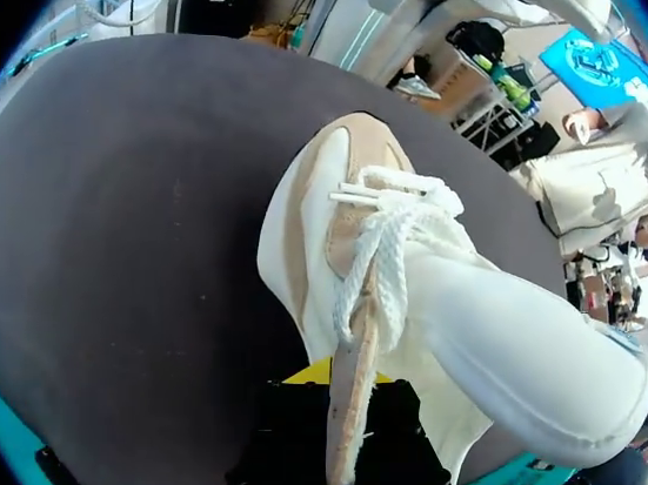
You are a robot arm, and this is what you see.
Input: Let me check the distance from the surface at (255, 303) to the surface at (349, 92).
Output: Roughly 0.345 m.
Input: Let me check the distance from the surface at (154, 372) to the surface at (322, 55).
Output: Roughly 0.821 m.
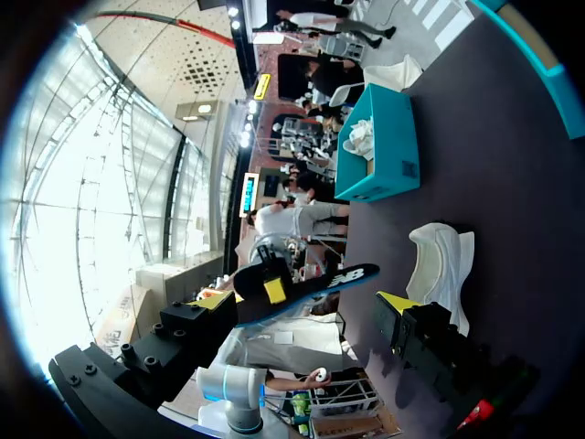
Input: Let me check the distance from the surface at (335, 123) to the shoe located at (443, 261).
Output: Roughly 4.708 m.
Input: Let me check the distance from the surface at (278, 87) to the surface at (320, 150).
Output: Roughly 2.982 m.
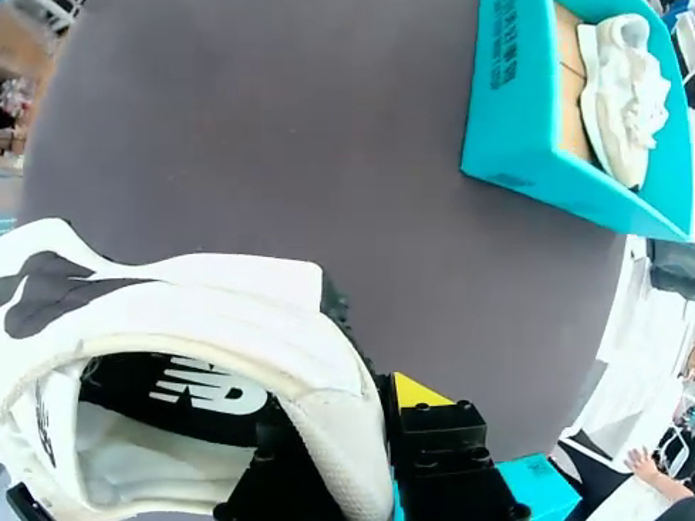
Input: Let me check the distance from the surface at (584, 58) to the surface at (518, 310).
Output: Roughly 0.390 m.
Input: Let me check the distance from the surface at (410, 301) to the surface at (186, 97).
Output: Roughly 0.330 m.
